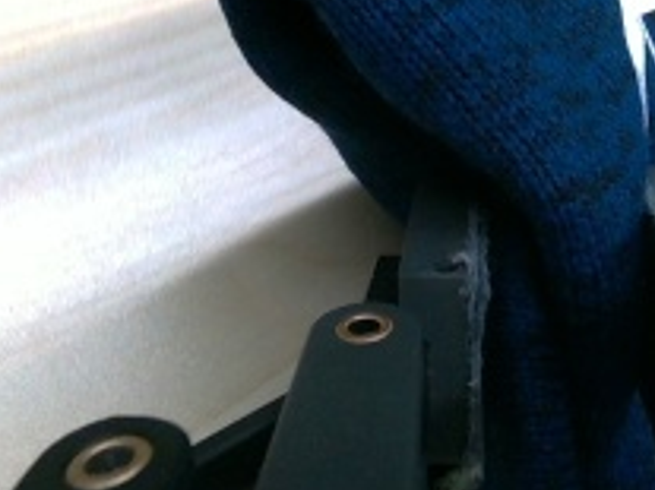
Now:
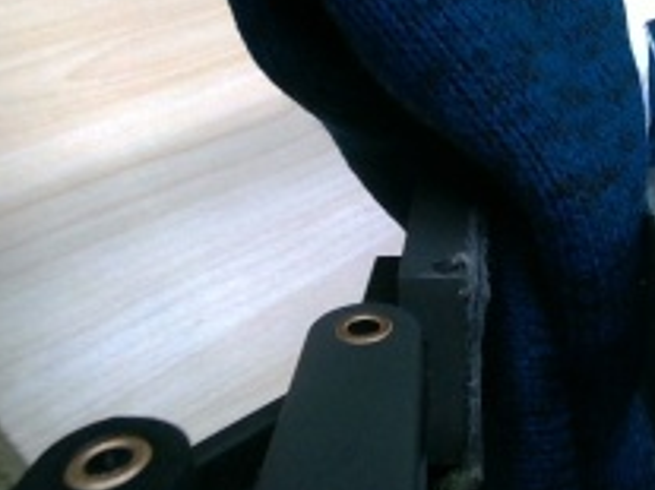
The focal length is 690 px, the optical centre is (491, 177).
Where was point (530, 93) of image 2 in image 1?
moved
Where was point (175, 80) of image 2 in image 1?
out of view
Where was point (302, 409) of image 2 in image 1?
on the gripper
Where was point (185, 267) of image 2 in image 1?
out of view
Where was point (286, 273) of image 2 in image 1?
out of view
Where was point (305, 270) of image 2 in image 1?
out of view
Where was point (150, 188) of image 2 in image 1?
out of view
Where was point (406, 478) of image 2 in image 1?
on the gripper
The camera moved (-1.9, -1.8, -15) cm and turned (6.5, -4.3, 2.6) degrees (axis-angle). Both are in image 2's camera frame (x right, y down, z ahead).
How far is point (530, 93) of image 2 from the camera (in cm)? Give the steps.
In image 1: it moved, so can't triangulate
Estimated depth ~ 8.5 cm
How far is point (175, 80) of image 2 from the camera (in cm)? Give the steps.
In image 1: out of view, so can't triangulate
Estimated depth ~ 30.5 cm
